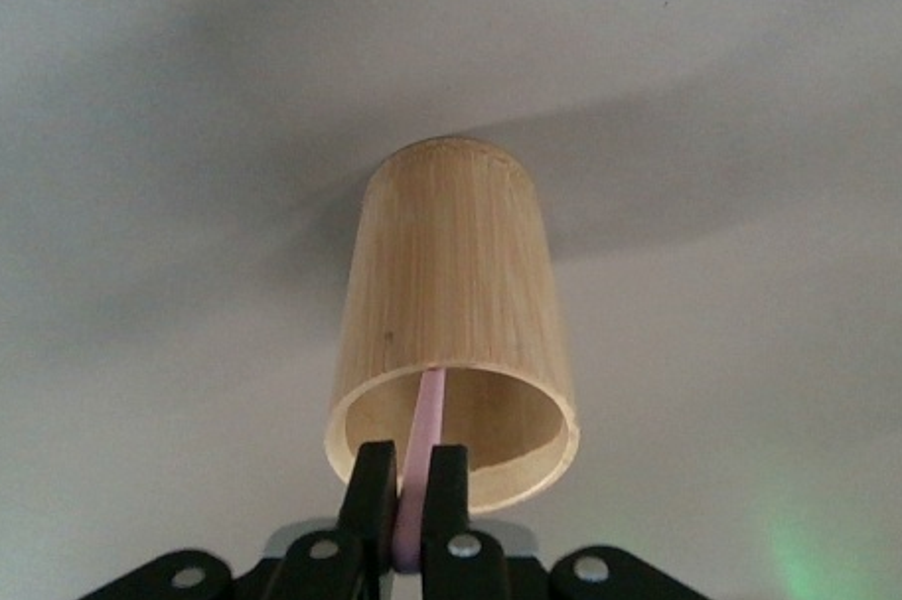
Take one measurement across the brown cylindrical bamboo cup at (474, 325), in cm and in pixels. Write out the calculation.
Real size ≈ 8.1 cm
Edges: (343, 306), (566, 339)
Size in pixels = √((566 − 343)² + (339 − 306)²) = 225 px
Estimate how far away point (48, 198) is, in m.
0.344
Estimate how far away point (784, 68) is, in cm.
31.0
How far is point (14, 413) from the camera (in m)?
0.432
